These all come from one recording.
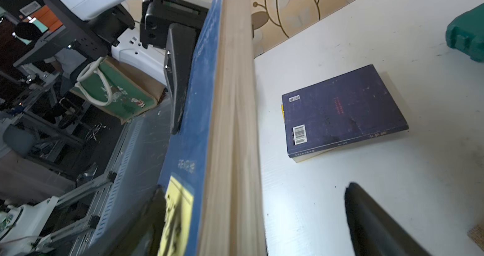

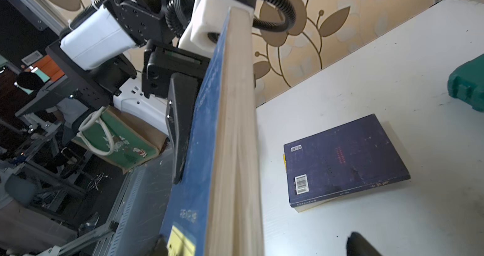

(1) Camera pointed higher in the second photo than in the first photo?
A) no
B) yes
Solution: B
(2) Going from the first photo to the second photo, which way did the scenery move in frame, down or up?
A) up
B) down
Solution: B
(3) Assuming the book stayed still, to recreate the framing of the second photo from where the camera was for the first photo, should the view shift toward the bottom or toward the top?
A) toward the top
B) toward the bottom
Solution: A
